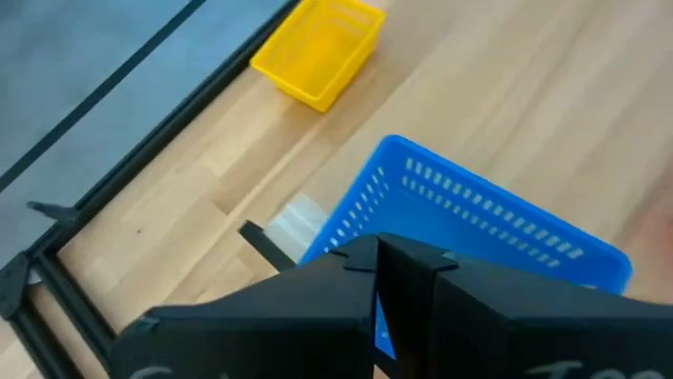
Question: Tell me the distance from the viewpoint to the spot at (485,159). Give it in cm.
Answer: 27.2 cm.

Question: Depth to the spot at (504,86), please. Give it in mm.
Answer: 292 mm.

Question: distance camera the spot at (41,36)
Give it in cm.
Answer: 166.0 cm.

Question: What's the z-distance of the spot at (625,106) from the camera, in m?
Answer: 0.275 m.

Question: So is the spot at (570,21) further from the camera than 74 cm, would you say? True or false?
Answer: False.

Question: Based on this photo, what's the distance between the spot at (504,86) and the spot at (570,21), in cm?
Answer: 9.4 cm.

